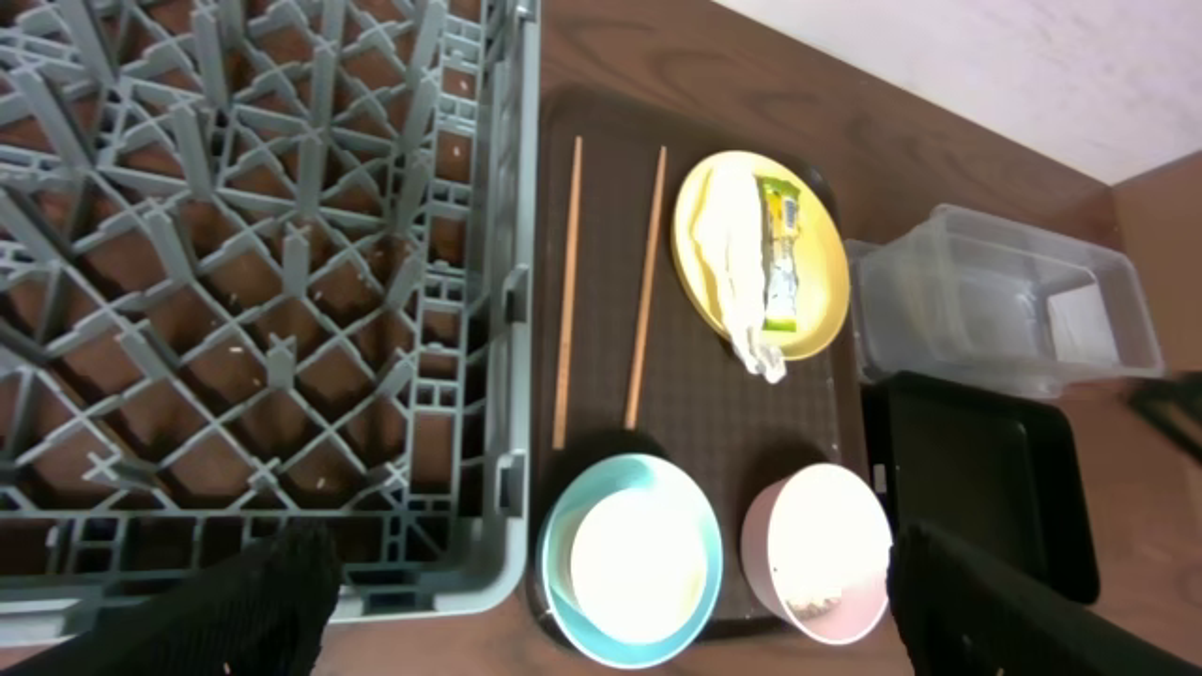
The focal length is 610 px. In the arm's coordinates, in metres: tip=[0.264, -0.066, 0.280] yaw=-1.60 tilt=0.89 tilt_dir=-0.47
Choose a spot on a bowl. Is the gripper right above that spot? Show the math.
Bowl: at (816, 541)
Spot straight below the gripper: (365, 543)
Offset right in the picture ≈ 0.317 m
Offset up in the picture ≈ 0.002 m
Picture right, in the arm's axes = (cos(yaw), sin(yaw)) = (cos(-1.60), sin(-1.60)) = (-0.029, -1.000)
Picture up, in the arm's axes = (-sin(yaw), cos(yaw)) = (1.000, -0.029)
Move = offset right × picture right + offset up × picture up = 0.317 × (-0.029, -1.000) + 0.002 × (1.000, -0.029) = (-0.007, -0.317) m
Target = tip + move = (0.264, -0.066) + (-0.007, -0.317) = (0.257, -0.383) m
Length of the move = √((-0.007)² + (-0.317)²) = 0.317 m
Lined up (within 0.02 m)? 0.317 ≥ 0.02, so no
